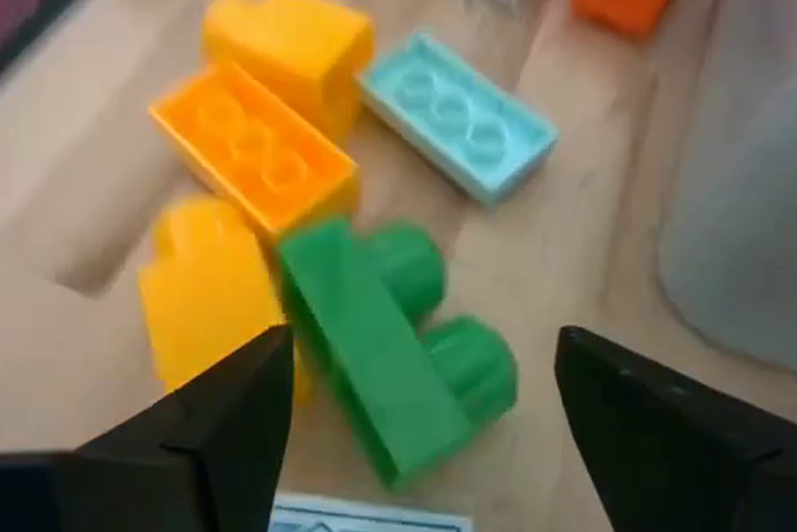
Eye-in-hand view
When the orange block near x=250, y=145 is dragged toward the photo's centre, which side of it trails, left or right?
left
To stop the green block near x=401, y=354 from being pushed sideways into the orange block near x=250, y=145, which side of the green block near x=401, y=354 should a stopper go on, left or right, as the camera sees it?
left
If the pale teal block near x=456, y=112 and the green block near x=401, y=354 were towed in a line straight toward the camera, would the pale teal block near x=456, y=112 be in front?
no
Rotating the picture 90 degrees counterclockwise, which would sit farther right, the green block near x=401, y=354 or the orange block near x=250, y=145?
the green block
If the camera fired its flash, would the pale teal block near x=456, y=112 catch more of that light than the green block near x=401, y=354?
no
